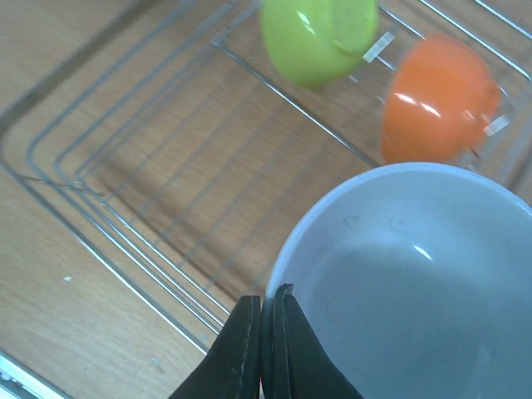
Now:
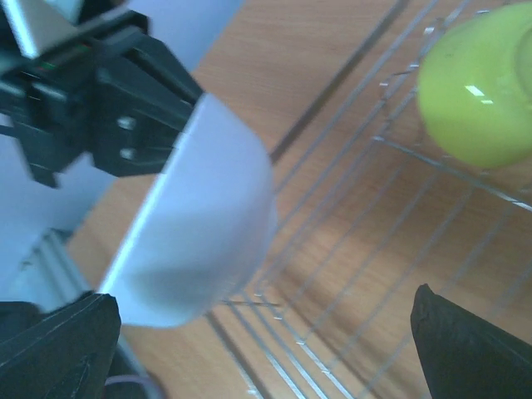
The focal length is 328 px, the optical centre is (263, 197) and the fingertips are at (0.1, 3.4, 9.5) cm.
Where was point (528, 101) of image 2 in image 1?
[335, 38]
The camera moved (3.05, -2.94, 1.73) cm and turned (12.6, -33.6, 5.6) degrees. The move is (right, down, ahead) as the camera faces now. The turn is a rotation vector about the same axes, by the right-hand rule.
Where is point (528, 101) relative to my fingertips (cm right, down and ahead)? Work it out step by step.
In image 1: (335, 38)
Lens distortion: small
Without the rotation = (335, 38) rotated by (-12.6, 33.6, -5.6) degrees = (559, 64)
Parallax in y = 64 - 101 = -37 px
Pixels from centre = 64 - 197 = -133 px
Depth = (focal length * move down - pixels from centre * move ahead) / parallax = (328 * (-2.94) - (-133) * 1.73) / (-37) = (-964.32 - (-230.09)) / (-37) = -734.23 / (-37) = 19.8 cm
Right of the camera ≈ 16.2 cm
Down from the camera ≈ -5.8 cm
Offset = (right, down, depth) - fingertips = (16.2, -5.8, 19.8) - (0.1, 3.4, 9.5) = (16.1, -9.2, 10.3) cm
Would closing now pinch that exact spot? no
